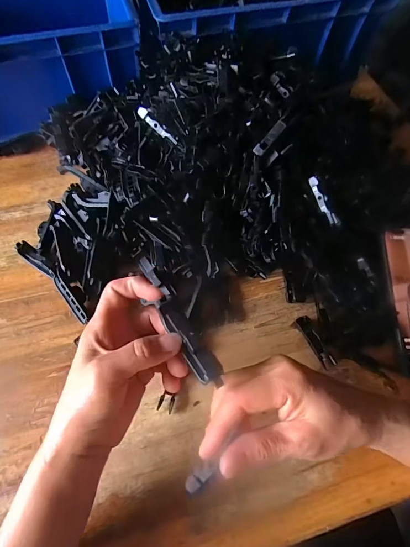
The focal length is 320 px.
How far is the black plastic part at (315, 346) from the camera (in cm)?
32.7
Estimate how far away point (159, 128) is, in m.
0.323
